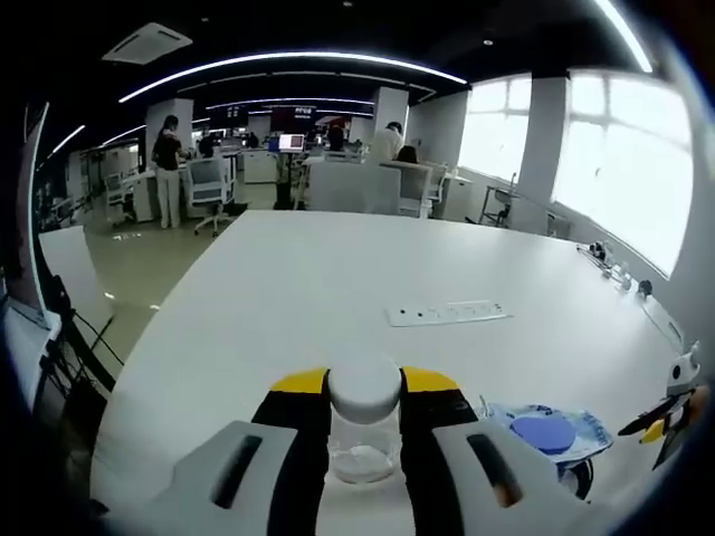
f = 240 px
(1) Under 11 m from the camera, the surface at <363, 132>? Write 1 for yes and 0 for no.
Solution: 1
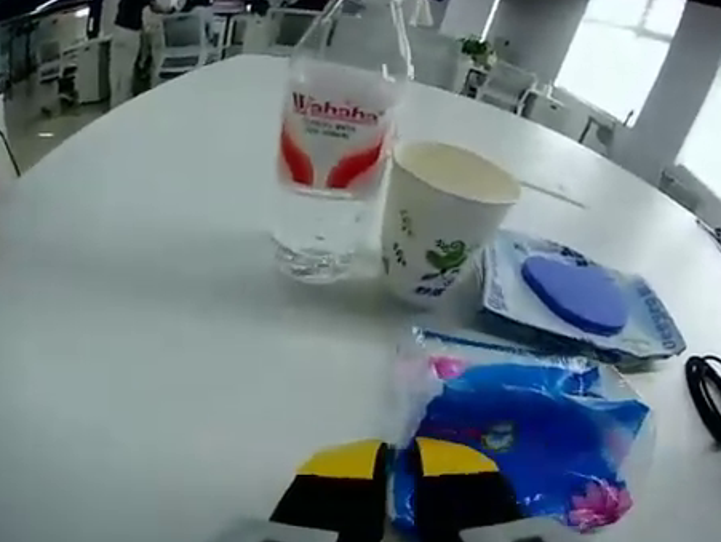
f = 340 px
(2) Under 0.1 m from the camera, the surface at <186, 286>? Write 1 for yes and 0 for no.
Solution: 0
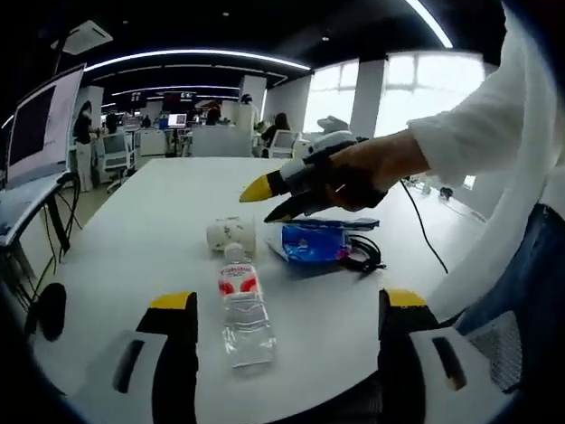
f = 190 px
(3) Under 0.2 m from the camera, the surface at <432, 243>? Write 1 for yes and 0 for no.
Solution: 0
